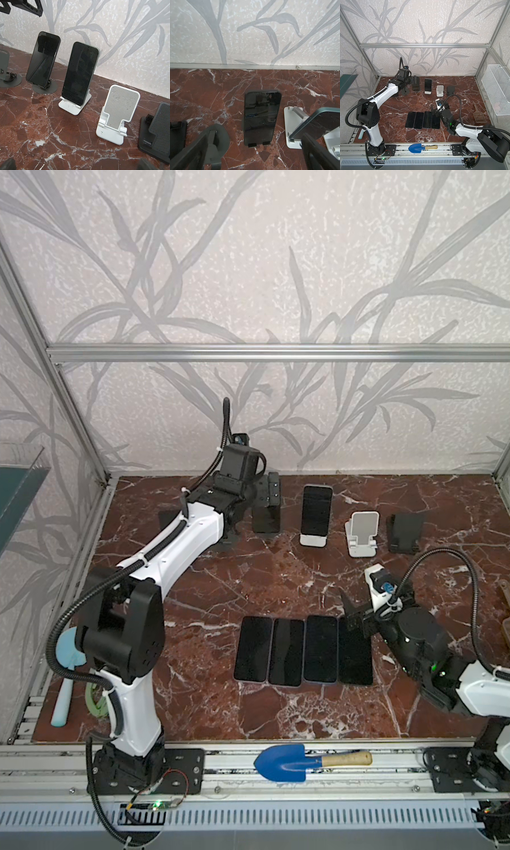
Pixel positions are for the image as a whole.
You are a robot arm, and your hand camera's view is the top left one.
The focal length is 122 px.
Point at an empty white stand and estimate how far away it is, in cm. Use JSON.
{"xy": [116, 116], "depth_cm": 28.7}
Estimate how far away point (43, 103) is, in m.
0.361
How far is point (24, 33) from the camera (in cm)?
62.5
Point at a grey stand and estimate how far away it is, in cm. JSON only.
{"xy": [1, 67], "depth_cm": 36.8}
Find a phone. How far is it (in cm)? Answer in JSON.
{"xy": [43, 58], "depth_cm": 36.3}
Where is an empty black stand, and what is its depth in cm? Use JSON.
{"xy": [169, 129], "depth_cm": 25.4}
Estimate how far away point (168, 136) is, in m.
0.254
